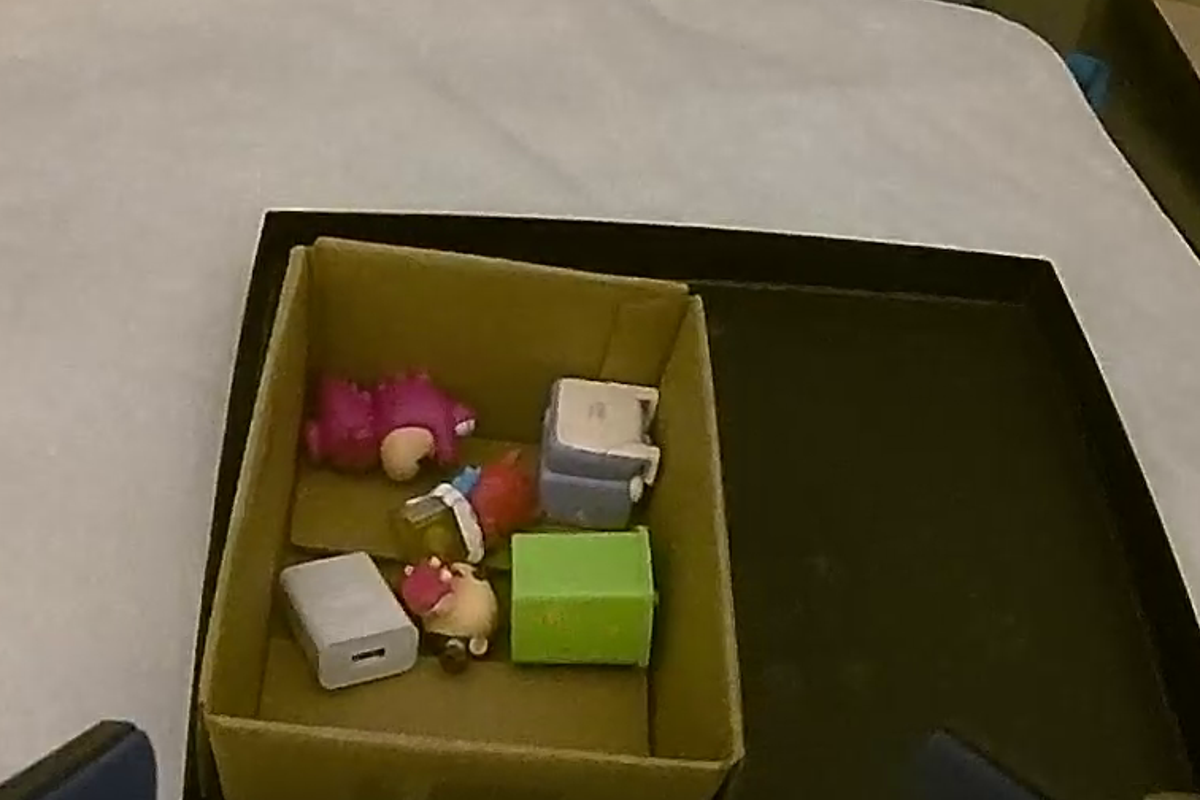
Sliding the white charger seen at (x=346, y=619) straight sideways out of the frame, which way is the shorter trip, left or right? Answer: left
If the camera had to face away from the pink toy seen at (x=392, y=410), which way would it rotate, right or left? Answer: right
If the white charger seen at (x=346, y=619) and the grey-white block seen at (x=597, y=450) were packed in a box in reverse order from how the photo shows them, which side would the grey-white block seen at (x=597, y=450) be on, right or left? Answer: left
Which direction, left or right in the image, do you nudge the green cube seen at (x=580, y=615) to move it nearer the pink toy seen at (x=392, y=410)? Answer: left
